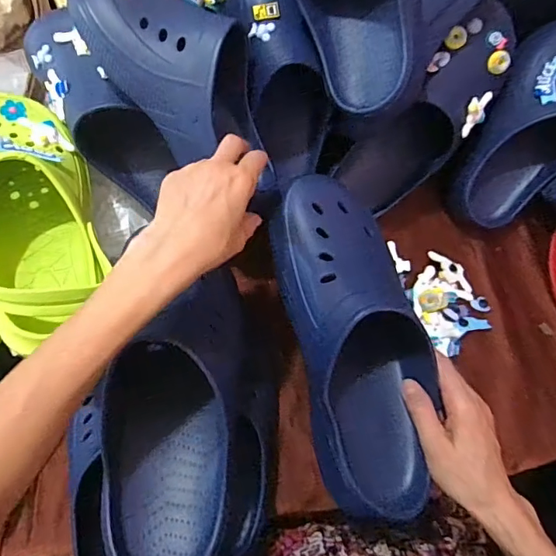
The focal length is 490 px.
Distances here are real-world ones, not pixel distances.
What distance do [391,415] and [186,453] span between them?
0.605ft

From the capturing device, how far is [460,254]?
0.641 metres

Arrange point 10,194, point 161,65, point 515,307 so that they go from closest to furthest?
point 161,65 < point 10,194 < point 515,307

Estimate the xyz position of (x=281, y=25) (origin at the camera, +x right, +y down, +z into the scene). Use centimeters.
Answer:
(0.3, -26.0, 48.4)

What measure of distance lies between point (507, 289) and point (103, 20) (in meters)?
0.540

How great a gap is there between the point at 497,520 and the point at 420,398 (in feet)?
0.326

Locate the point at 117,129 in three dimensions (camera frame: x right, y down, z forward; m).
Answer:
(-0.173, -0.160, 0.499)

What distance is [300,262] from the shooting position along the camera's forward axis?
45.2cm

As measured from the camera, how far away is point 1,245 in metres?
0.445

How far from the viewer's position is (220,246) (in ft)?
1.131

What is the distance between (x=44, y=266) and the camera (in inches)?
17.65

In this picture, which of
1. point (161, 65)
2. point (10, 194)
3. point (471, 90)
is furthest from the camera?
point (471, 90)

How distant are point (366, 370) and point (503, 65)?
1.221ft

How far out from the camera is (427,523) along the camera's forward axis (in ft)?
1.941

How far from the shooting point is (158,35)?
41.9cm

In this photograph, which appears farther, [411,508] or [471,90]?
[471,90]

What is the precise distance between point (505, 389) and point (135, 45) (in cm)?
53.4

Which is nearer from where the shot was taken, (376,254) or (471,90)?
(376,254)

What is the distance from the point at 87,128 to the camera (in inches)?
18.87

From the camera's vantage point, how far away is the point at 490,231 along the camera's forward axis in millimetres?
647

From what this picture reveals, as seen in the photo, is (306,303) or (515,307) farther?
(515,307)

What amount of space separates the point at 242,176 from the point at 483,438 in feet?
0.943

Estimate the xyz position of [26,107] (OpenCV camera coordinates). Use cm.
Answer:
(-27.0, -18.3, 48.4)
